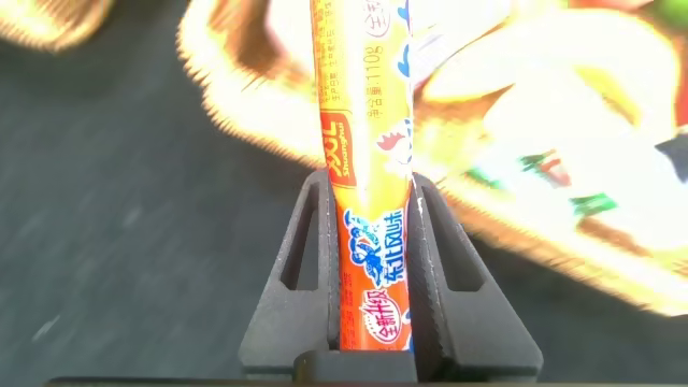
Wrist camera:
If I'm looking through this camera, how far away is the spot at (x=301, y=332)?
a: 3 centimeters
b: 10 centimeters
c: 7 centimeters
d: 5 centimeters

c

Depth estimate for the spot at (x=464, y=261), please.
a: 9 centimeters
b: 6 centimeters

a

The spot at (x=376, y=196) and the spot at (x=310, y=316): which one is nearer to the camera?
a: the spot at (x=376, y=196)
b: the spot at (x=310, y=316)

b

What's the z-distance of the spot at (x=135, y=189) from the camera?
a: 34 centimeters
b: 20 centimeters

b

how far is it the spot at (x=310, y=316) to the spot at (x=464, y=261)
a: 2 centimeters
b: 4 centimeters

b

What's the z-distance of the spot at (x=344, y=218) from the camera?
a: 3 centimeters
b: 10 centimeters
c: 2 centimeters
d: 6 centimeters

b

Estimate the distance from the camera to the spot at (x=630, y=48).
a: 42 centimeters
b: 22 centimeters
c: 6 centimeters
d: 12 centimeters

b

